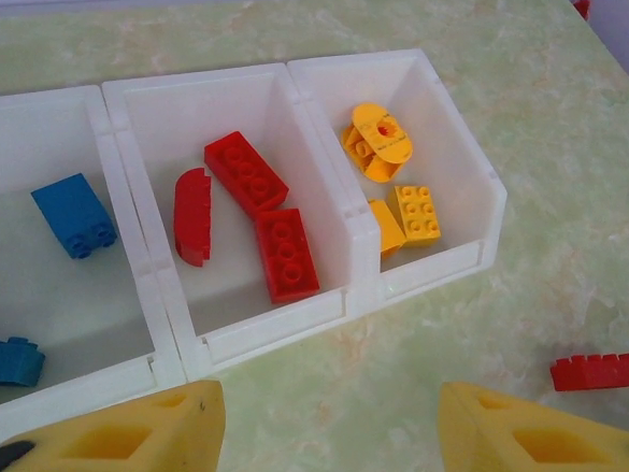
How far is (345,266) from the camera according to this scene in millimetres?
272

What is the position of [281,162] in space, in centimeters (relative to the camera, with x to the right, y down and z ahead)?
(-2.6, -5.7, 33.0)

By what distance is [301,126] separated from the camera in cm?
28.2

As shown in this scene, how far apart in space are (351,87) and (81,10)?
0.860 ft

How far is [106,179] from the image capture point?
0.23 m

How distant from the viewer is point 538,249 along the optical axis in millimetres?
388

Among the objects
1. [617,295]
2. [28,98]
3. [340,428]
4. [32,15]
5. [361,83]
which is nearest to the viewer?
[28,98]

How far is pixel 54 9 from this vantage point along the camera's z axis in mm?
384

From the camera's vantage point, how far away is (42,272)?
0.914 ft

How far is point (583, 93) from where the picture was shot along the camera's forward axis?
509 mm

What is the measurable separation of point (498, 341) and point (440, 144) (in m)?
0.17

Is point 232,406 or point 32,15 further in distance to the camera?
point 32,15

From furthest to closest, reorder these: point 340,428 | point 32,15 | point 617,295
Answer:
point 617,295 > point 32,15 > point 340,428

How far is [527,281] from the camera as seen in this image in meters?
0.37

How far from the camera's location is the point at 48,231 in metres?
0.29

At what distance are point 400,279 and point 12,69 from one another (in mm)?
341

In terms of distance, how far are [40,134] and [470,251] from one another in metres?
0.30

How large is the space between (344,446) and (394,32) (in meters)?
0.42

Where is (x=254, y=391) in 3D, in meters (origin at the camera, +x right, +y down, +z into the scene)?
(-0.040, 0.104, 0.280)

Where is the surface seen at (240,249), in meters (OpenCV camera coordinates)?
(-0.055, 0.011, 0.317)

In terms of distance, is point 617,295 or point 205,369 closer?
point 205,369

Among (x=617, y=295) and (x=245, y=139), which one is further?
(x=617, y=295)

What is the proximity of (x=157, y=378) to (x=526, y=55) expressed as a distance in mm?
538
